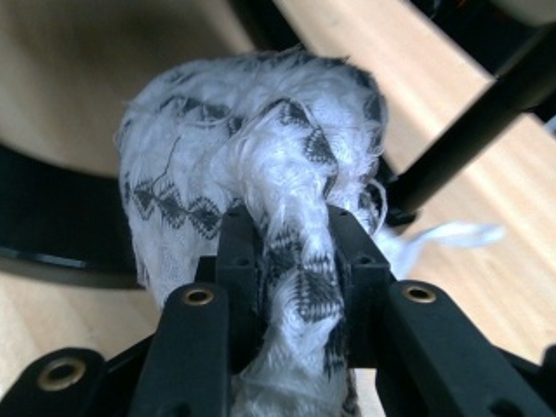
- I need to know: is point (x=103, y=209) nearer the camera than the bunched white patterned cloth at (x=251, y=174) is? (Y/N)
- N
